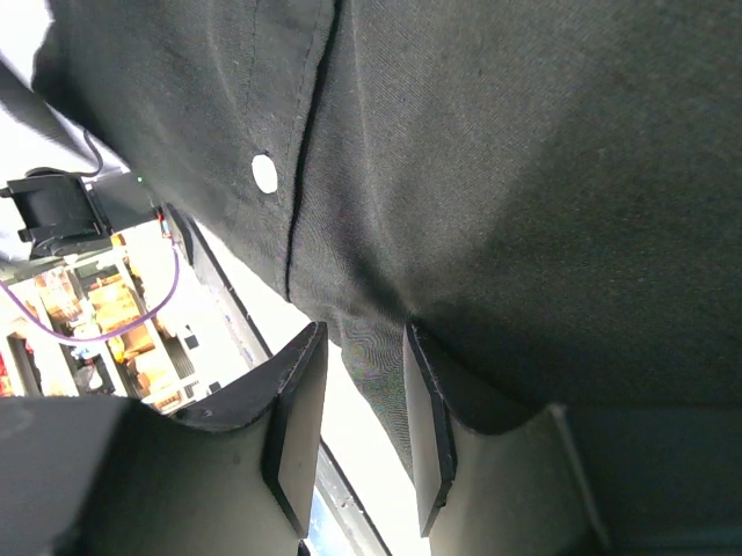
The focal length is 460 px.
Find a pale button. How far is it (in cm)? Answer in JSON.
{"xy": [263, 168], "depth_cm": 16.1}
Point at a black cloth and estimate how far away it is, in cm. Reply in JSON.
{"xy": [511, 174], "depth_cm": 9.2}
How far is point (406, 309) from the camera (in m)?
0.14
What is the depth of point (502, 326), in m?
0.11
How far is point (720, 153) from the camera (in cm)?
6.7
